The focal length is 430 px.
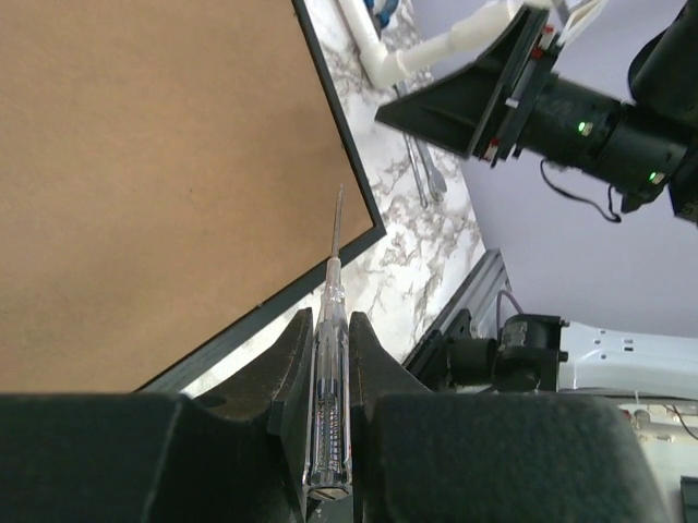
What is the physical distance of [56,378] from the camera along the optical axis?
0.705 ft

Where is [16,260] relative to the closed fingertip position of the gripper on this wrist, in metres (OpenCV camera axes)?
(-0.159, -0.022, 0.060)

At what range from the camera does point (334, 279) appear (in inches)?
6.29

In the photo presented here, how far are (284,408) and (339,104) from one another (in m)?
0.420

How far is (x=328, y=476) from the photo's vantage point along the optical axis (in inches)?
3.70

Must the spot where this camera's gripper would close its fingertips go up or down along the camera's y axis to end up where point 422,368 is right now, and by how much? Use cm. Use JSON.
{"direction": "down", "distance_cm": 10.5}

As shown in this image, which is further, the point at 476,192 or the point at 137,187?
the point at 476,192

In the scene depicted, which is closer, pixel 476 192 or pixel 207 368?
pixel 207 368

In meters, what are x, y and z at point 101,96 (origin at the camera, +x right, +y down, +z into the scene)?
(-0.151, -0.102, 0.254)

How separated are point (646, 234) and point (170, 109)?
0.703 m

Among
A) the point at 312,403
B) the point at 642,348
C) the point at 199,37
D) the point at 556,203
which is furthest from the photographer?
the point at 556,203

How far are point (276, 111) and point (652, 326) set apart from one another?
2.351ft

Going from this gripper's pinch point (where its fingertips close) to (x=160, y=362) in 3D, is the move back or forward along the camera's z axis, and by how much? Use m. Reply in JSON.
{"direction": "forward", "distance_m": 0.111}

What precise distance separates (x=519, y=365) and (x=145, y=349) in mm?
394

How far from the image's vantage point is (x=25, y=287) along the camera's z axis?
0.210 metres

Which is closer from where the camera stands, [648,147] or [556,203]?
[648,147]

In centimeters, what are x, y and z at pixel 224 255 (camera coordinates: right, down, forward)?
(-9.2, -0.8, 30.7)

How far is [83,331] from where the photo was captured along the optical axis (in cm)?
22.8

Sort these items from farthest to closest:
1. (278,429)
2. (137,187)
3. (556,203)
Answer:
(556,203)
(137,187)
(278,429)

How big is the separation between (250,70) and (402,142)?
271 millimetres

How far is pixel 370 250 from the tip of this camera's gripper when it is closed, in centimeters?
33.0

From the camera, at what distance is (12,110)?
0.711 ft

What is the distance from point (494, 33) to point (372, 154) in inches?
7.03

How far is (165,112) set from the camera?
0.286 meters

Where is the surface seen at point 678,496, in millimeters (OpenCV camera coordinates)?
(1825, 1285, 2369)

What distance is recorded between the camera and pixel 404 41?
2.062ft

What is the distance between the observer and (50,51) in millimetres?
235
